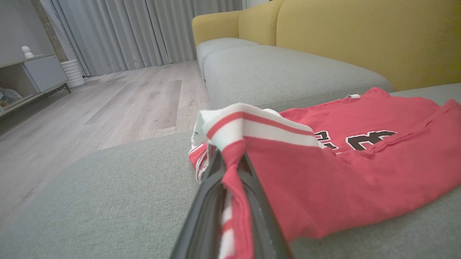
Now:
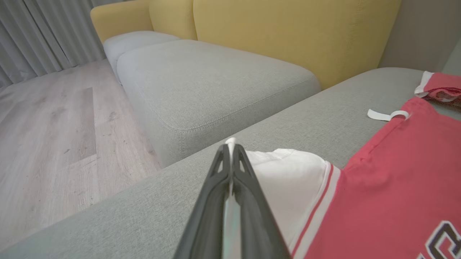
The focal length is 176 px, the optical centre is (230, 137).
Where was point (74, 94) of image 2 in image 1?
[168, 83]
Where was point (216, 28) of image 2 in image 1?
[295, 36]
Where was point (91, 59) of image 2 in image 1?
[185, 59]
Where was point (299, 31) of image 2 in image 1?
[380, 37]
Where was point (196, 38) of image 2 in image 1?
[274, 44]
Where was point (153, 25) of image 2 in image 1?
[239, 33]
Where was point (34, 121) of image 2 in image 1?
[138, 97]
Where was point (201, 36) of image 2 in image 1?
[280, 42]
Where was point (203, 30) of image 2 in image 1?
[283, 37]
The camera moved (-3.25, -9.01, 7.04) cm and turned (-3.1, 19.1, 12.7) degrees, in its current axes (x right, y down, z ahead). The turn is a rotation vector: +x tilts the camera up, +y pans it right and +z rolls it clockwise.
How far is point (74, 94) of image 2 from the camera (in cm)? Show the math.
Same point in image 1: (168, 83)
Lens distortion: too large to triangulate
Depth by eye: about 157.8 cm
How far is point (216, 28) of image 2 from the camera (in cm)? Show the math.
Same point in image 1: (295, 36)
Lens distortion: small
Corrected for the turn = (295, 36) rotated by (3.1, -19.1, -12.7) degrees = (211, 22)
Disparity in y = 22 - 28 = -6 px, too small to triangulate
Depth by eye: about 106.6 cm
